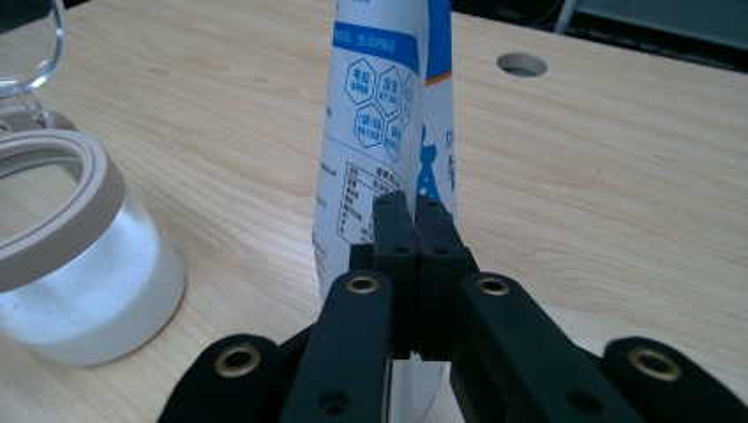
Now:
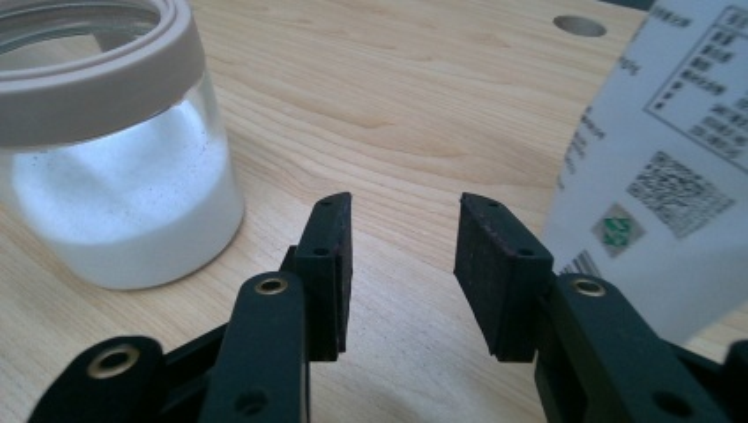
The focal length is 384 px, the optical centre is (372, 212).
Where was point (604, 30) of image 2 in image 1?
[545, 68]
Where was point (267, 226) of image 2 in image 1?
[203, 300]
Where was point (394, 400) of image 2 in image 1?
out of view
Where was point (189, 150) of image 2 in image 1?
[116, 267]
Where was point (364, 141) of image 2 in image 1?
[295, 211]
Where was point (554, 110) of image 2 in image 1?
[475, 165]
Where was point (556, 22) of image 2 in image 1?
[499, 61]
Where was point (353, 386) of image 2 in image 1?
out of view
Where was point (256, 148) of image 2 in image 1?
[202, 223]
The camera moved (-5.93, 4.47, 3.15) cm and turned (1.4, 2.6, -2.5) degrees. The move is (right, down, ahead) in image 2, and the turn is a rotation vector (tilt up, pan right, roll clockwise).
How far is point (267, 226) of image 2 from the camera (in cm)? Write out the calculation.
Same point in image 1: (203, 300)
Lens distortion: small
With the camera's turn undone = (203, 300) rotated by (-1.4, -2.6, 2.5) degrees = (177, 304)
Parallax in x = 177 − 267 = -90 px
Pixels from centre = 177 − 372 = -195 px
Depth = (focal length × move right − pixels from centre × move ahead) / parallax = (384 × (-5.93) − (-195) × 3.15) / (-90) = (-2277.12 − (-614.25)) / (-90) = -1662.87 / (-90) = 18.5 cm
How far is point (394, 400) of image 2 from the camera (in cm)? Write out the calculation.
Same point in image 1: out of view, so can't triangulate
Depth by eye ≈ 13.2 cm
